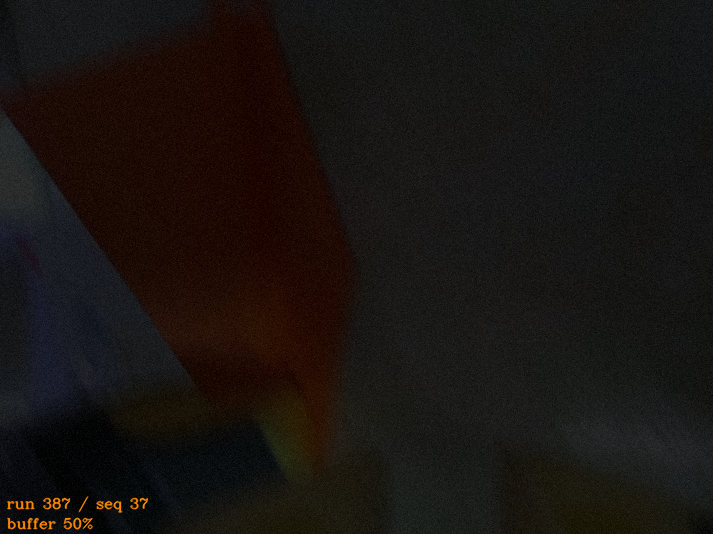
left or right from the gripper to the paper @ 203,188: left
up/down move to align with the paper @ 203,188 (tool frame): up by 1 in
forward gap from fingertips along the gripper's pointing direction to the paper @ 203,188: 4 in
